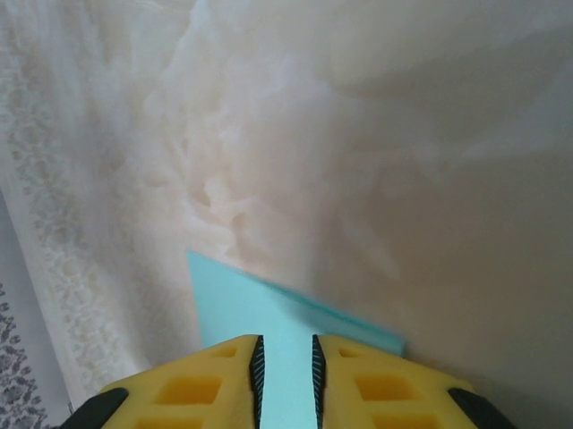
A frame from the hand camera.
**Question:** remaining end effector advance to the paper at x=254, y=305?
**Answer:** around 1.0 inches

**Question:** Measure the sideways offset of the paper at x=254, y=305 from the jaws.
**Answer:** left by 0.4 inches

